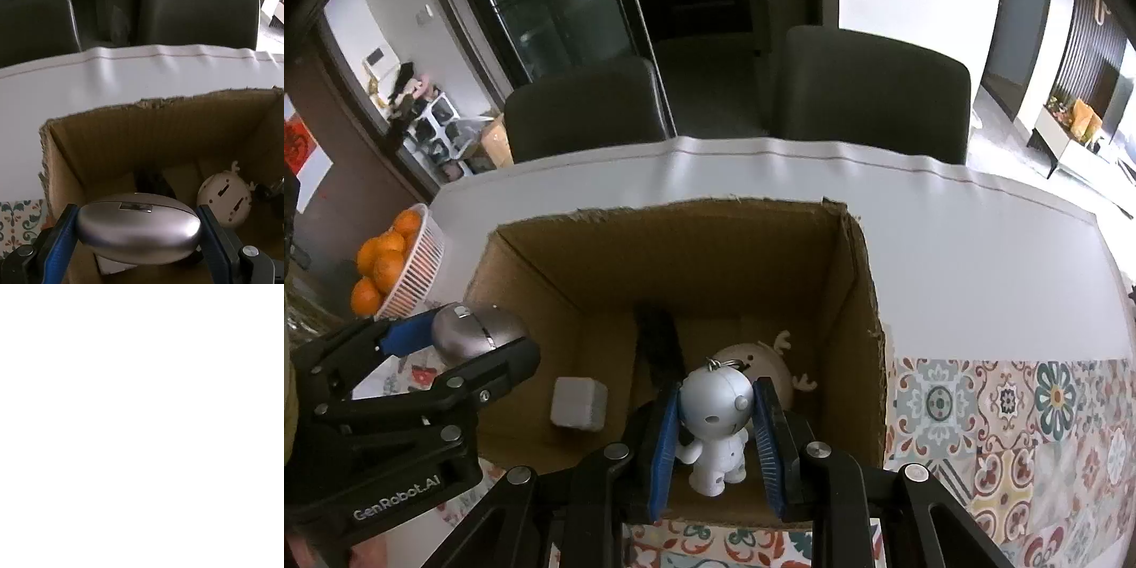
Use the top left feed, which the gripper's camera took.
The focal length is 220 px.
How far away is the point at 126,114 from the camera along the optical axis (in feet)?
0.537

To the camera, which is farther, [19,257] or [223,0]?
[223,0]

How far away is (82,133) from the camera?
16.9 cm

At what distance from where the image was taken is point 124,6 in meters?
1.271

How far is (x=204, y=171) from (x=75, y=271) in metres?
0.219

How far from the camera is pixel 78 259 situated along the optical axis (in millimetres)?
142

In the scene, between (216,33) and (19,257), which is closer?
(19,257)

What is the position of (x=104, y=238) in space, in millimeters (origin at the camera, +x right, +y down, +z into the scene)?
(-16, 41, 86)

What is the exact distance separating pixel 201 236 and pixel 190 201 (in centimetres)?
18.3

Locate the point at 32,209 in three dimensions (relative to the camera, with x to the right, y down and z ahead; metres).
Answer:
(-0.149, 0.091, 0.261)

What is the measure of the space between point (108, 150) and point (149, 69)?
250mm

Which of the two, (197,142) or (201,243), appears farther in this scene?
(197,142)

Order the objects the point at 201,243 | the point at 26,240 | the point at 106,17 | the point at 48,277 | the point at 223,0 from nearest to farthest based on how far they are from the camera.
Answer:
1. the point at 48,277
2. the point at 201,243
3. the point at 26,240
4. the point at 223,0
5. the point at 106,17

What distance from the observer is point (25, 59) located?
0.426 metres

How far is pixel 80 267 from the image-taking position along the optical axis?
137mm

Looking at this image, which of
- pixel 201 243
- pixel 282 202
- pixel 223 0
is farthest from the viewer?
pixel 223 0

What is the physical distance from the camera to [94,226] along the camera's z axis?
0.293 feet

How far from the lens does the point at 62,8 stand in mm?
379

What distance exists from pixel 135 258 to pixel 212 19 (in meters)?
0.664

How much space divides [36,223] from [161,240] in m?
0.232

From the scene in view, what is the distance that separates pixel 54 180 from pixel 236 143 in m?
0.240

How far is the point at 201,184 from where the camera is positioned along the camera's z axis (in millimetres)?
285

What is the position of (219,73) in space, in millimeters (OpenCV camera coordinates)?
(160, -143, 416)
